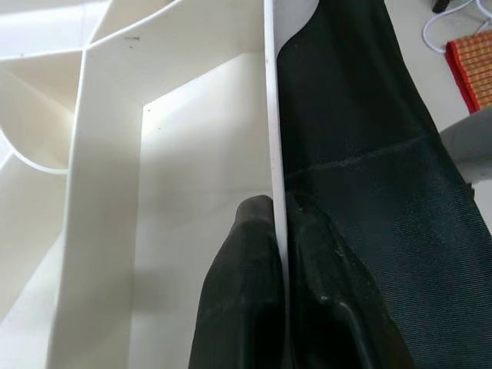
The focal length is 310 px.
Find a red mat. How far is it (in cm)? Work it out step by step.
Pixel: (473, 66)
Endpoints: (468, 35), (468, 110)
Apparent span = 110 - 35 = 75 px
Physical span ≈ 20.8 cm
Distance from the camera = focal length · physical span / apparent span = 310 · 20.8 / 75 = 86.0 cm
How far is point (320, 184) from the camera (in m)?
0.134
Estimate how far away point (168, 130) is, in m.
0.155
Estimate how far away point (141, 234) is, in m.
0.149
